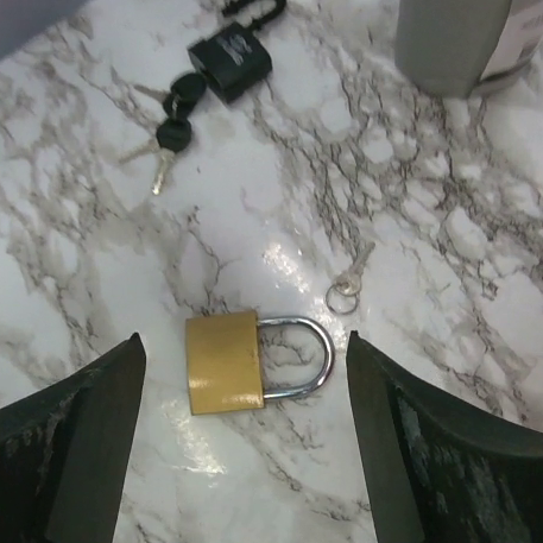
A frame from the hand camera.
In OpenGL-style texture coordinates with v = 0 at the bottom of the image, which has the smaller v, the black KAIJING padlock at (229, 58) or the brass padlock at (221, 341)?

the brass padlock

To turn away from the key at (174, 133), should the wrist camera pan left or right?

right

